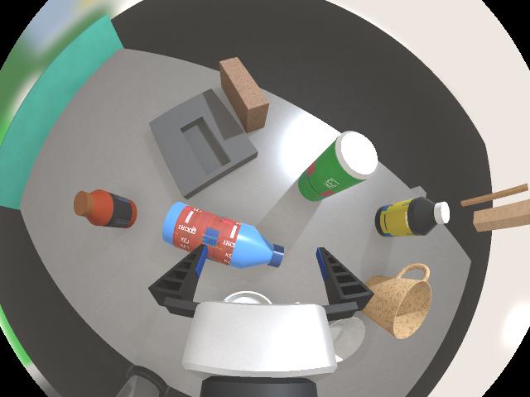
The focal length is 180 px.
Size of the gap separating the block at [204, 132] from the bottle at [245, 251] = 10mm
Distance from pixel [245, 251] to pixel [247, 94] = 210mm
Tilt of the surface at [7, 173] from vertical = 0°
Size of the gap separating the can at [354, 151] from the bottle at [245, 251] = 82mm
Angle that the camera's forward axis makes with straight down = 12°
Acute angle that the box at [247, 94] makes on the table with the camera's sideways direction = 64°
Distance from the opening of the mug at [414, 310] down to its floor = 97mm
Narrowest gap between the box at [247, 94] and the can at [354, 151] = 102mm
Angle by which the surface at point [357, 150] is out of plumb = 90°
